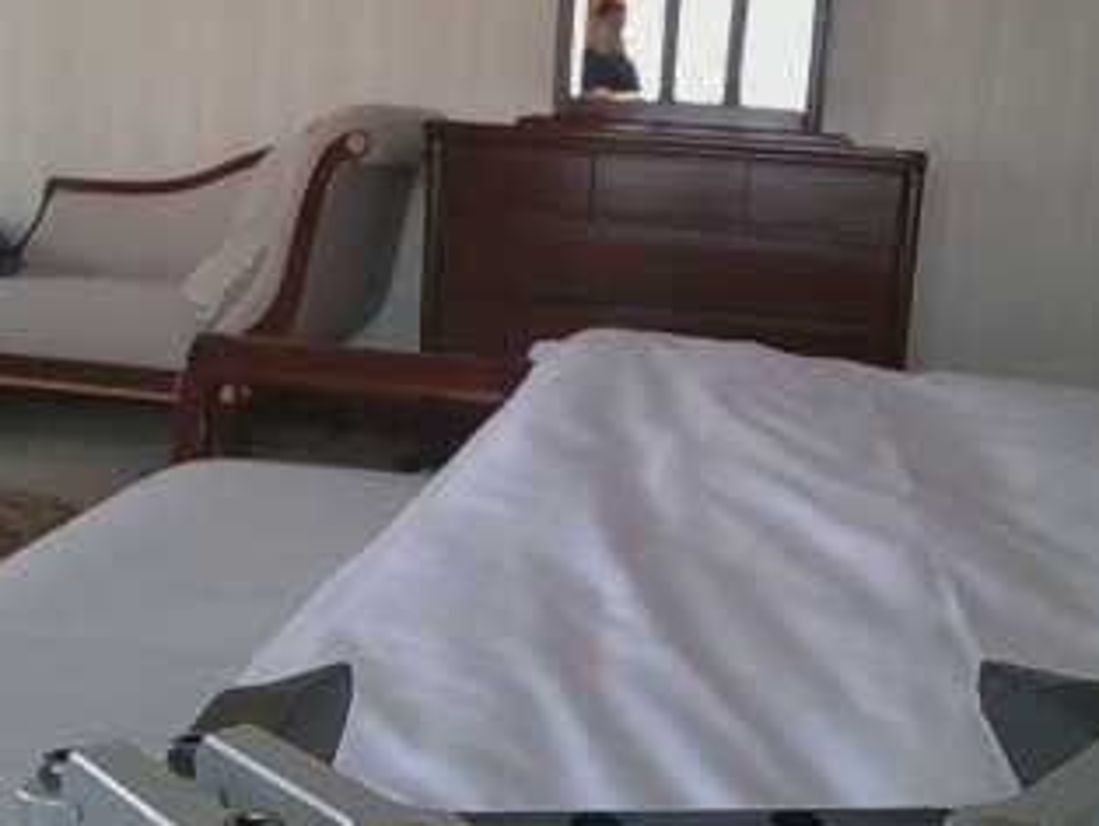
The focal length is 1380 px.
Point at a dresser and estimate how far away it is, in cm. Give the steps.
Pixel: (568, 225)
Endpoints: (427, 232), (914, 244)
Size in the image = sqrt((914 - 427)^2 + (244 - 232)^2) = 487 px
Real size ≈ 114.4 cm
Distance from the camera = focal length * real size / size in the image = 1380 * 114.4 / 487 = 324.2 cm
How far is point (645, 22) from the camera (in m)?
3.608
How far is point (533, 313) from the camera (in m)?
3.304
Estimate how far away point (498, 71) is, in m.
3.705
